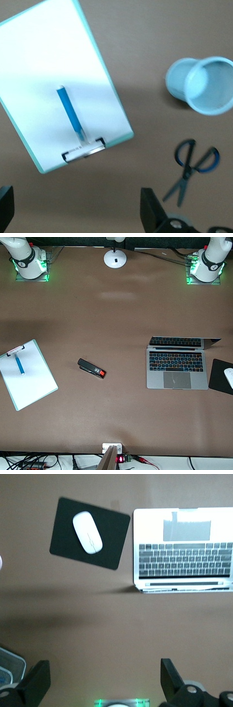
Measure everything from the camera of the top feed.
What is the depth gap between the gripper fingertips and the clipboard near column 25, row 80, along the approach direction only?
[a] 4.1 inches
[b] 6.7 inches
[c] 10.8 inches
c
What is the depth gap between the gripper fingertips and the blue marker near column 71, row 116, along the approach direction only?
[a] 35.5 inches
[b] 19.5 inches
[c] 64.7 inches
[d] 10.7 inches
d
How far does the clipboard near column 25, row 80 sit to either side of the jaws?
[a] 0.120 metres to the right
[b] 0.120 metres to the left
b
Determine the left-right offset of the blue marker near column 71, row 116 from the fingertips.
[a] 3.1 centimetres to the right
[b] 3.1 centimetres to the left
b
